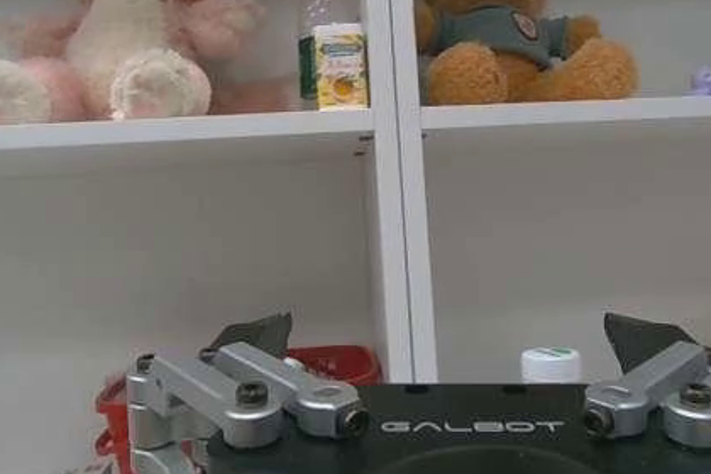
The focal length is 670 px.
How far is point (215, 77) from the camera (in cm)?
74.0
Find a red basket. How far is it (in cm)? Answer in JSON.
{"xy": [344, 363], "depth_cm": 73.8}
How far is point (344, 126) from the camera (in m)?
0.537
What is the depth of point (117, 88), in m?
0.537
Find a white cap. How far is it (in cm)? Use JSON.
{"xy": [547, 364], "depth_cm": 36.1}
